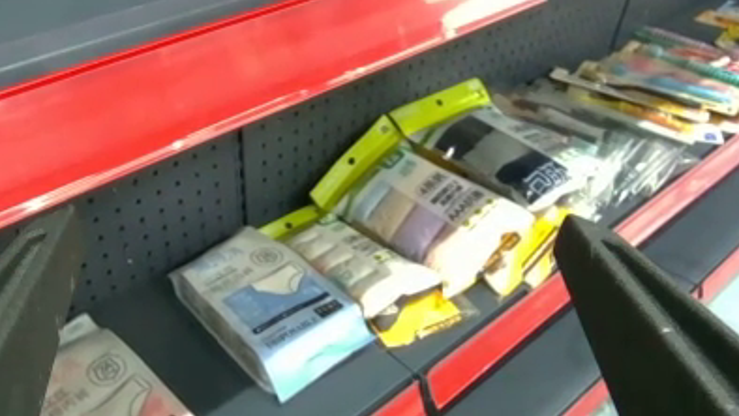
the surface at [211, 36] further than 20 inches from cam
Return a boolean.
false
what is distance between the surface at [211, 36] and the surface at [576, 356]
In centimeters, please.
104.8
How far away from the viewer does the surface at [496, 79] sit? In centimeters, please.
99.4
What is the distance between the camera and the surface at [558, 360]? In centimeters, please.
112.7
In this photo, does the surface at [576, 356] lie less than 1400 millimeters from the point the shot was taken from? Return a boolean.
true
